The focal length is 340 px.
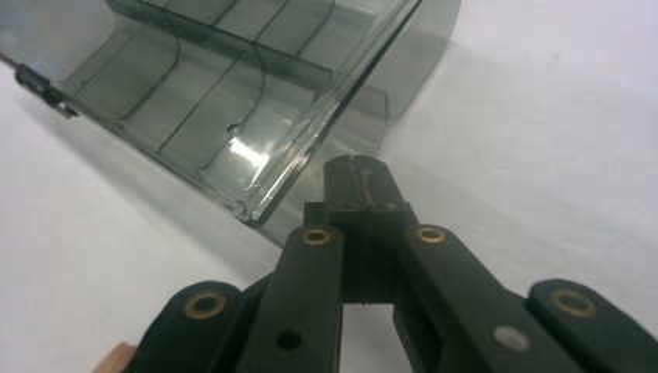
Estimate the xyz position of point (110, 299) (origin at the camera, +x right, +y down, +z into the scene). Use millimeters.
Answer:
(-83, 43, 128)

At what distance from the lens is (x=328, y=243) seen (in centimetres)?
7.3

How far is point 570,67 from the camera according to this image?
0.134 meters

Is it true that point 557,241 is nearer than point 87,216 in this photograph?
Yes

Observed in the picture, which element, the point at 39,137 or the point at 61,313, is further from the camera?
the point at 39,137

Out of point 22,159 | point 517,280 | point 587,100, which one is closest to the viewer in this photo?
point 517,280

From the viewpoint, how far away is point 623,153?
116 millimetres

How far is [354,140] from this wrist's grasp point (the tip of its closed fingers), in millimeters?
32

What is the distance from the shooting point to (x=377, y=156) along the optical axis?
0.133 m

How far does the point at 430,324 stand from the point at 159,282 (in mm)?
105

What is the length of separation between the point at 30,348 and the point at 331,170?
132mm

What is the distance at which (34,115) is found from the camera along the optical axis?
17.8 cm

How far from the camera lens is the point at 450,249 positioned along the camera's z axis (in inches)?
2.75

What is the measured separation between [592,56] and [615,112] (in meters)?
0.027

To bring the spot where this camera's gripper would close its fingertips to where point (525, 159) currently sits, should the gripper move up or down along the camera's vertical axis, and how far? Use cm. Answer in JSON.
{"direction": "up", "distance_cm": 1.8}

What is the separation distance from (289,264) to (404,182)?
0.072 meters

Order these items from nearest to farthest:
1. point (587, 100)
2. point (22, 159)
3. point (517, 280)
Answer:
point (517, 280) < point (587, 100) < point (22, 159)

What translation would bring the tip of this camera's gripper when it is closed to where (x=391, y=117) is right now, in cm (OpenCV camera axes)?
(1.8, -3.7, 2.7)

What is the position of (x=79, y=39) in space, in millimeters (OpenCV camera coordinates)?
(-150, -89, 202)

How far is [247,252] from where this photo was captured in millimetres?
126

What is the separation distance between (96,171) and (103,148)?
1.3 centimetres

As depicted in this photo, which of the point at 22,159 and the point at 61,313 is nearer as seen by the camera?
the point at 61,313

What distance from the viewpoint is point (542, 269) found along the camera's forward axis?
0.347 feet

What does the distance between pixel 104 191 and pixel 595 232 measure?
0.626 ft

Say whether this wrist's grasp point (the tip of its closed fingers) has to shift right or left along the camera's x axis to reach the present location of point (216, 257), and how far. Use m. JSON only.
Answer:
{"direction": "left", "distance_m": 0.051}

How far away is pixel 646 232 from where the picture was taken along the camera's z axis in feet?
0.344

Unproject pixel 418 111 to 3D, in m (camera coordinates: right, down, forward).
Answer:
(0.037, -0.031, 0.138)
